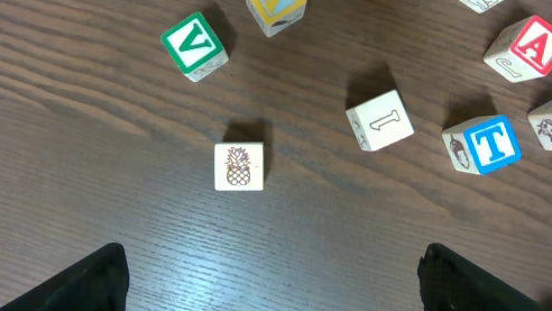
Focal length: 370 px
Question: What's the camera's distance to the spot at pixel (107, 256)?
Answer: Maybe 8.7 centimetres.

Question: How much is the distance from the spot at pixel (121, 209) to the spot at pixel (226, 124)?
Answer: They're about 9.6 centimetres apart.

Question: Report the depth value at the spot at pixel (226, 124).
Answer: 25.8 centimetres.

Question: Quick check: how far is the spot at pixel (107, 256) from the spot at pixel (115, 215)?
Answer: Estimated: 18.8 centimetres.

